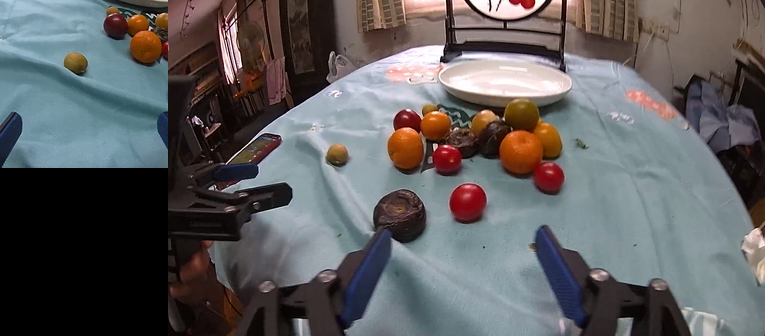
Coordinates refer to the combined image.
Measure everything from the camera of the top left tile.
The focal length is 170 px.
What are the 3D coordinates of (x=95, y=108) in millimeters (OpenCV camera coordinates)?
(12, 26, 177)

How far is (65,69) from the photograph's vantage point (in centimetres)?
19.2

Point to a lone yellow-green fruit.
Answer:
(75, 62)

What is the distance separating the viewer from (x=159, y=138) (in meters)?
0.149

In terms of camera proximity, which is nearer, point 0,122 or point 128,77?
point 0,122

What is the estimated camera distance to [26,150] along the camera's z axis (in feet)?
0.462

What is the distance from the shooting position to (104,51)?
236 mm

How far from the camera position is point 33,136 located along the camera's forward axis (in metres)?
0.155

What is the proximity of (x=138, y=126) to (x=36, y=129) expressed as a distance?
0.104 m

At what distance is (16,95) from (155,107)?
15.5 centimetres

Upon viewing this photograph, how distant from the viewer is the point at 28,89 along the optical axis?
188 millimetres

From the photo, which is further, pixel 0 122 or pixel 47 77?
pixel 47 77

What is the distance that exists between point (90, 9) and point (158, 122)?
0.271m

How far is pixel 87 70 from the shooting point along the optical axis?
213 millimetres

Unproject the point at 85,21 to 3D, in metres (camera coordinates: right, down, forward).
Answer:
(0.003, -0.111, 0.283)

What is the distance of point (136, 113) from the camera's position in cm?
17.0

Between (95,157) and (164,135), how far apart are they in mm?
64

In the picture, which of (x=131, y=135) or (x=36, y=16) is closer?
(x=131, y=135)
